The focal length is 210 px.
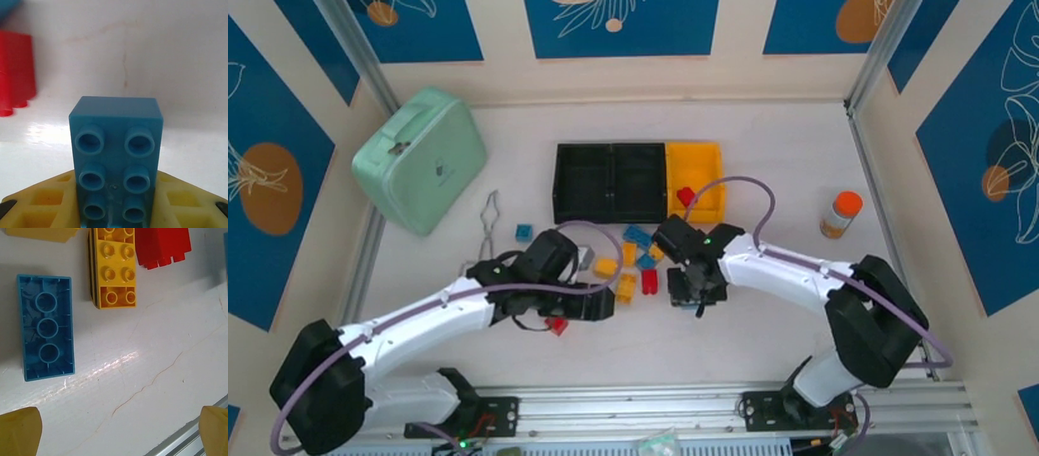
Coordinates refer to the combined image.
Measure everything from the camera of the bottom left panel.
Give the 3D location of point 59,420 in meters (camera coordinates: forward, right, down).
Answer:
(0.167, -0.043, 0.062)

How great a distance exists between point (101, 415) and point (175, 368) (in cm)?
9.1

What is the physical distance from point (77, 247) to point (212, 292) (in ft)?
0.511

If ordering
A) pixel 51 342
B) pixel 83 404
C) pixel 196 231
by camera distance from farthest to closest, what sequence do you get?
pixel 196 231, pixel 83 404, pixel 51 342

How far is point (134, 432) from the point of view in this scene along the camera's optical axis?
0.204 metres

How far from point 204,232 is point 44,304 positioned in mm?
183

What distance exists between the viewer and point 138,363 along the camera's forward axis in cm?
19.5

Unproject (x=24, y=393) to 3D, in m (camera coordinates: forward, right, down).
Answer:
(0.151, -0.065, 0.037)

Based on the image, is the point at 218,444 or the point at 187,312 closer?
the point at 218,444

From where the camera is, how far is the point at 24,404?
152 millimetres

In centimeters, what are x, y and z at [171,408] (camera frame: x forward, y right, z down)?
(22.5, 6.2, 7.2)

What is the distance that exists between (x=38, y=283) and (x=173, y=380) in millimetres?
162

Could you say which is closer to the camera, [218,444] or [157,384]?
[218,444]

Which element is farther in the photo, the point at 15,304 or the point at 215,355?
the point at 215,355

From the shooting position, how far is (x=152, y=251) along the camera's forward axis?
0.160 meters

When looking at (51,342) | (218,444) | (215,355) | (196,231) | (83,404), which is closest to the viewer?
(218,444)

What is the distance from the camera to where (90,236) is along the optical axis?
0.490ft

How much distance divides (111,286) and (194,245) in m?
0.116

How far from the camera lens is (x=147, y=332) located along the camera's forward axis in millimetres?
195

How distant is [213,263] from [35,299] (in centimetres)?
19.4

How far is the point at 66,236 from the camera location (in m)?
0.136

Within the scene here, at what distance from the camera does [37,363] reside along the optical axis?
0.438ft

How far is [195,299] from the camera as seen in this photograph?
0.219 m
